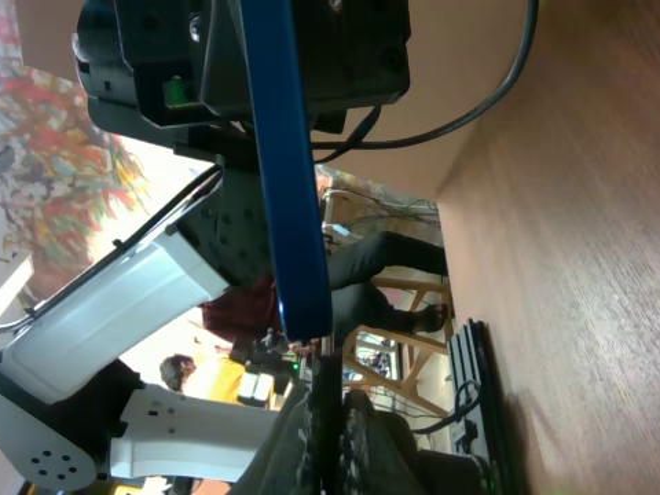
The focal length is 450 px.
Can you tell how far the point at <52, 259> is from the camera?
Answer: 328 cm
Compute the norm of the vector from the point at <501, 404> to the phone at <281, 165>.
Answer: 49 cm
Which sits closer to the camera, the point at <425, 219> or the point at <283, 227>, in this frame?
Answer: The point at <283, 227>
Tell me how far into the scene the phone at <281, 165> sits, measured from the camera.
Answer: 6 cm
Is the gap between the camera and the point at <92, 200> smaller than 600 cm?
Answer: Yes
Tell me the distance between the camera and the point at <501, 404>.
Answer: 48 cm
